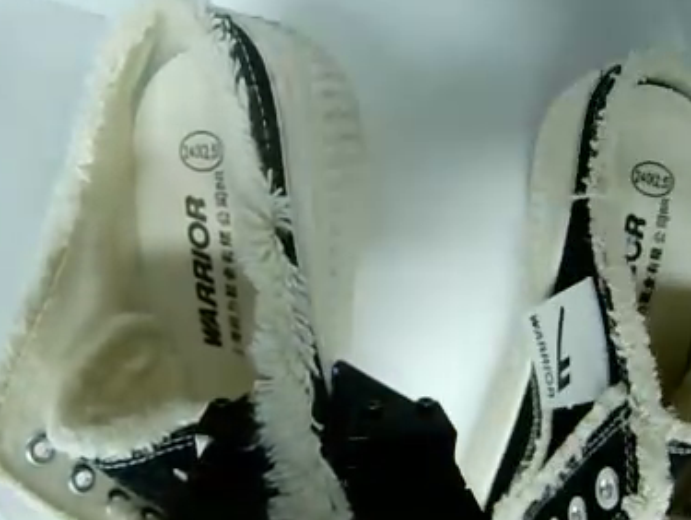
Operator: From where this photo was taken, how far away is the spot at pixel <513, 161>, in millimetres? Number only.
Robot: 138
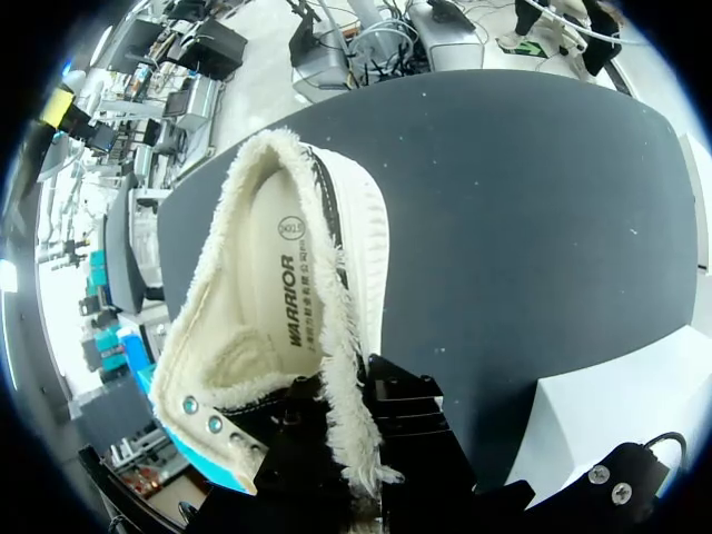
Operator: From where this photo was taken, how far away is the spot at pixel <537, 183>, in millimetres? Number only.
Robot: 176
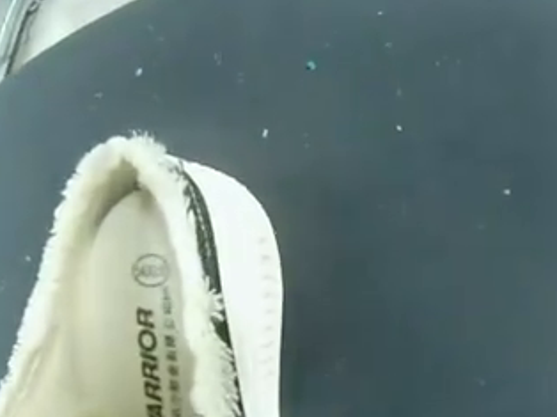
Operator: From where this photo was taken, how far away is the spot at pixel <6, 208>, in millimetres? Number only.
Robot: 195
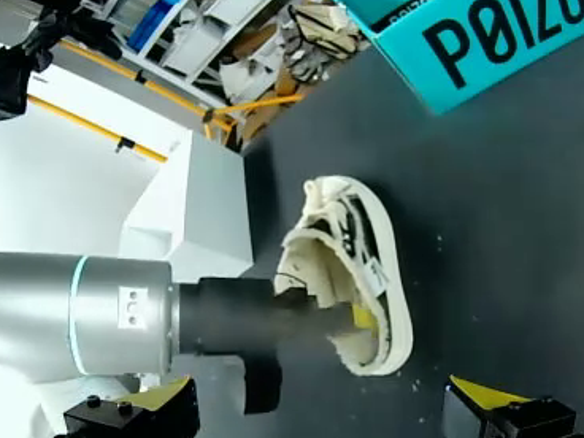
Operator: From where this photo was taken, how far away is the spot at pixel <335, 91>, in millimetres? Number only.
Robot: 603
